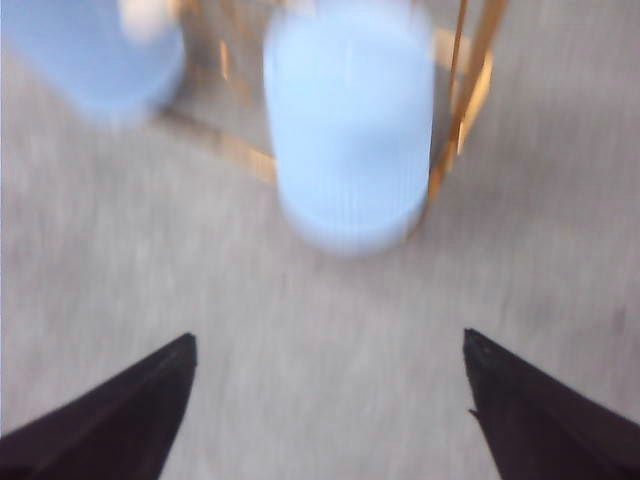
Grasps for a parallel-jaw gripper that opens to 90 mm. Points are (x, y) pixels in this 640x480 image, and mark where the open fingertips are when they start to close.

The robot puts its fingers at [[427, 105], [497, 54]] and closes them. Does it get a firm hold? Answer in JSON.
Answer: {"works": true}

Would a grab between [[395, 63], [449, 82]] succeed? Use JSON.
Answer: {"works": false, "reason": "finger_hits_object"}

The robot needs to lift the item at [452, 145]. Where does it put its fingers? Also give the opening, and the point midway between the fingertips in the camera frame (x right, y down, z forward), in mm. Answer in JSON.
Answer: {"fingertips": [[441, 77], [496, 98]], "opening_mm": 28, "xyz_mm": [68, -73, 220]}

